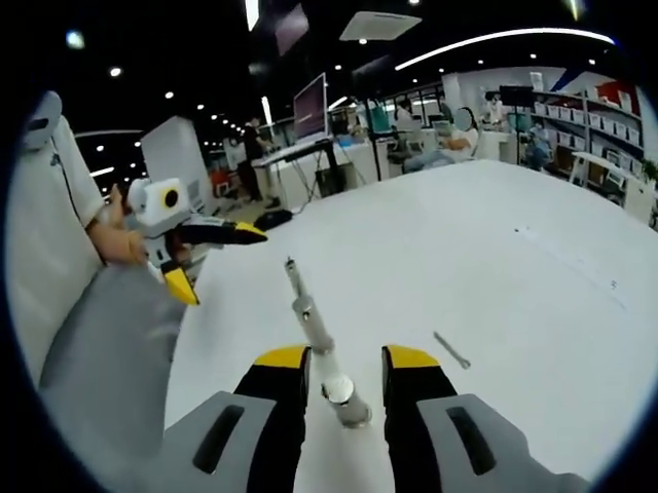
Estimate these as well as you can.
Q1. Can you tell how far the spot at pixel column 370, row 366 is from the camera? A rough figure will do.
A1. About 18 cm

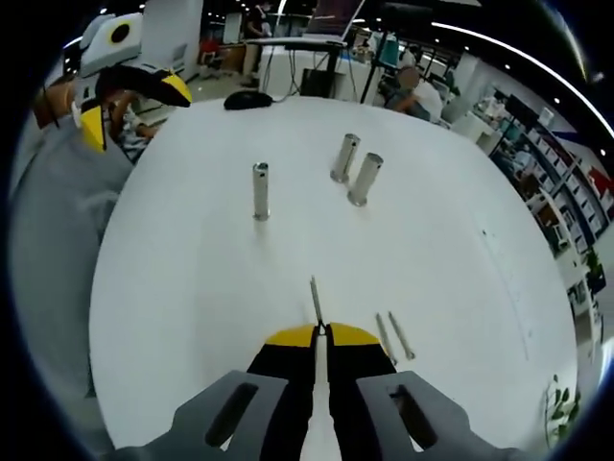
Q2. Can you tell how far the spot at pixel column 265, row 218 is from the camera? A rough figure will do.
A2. About 21 cm

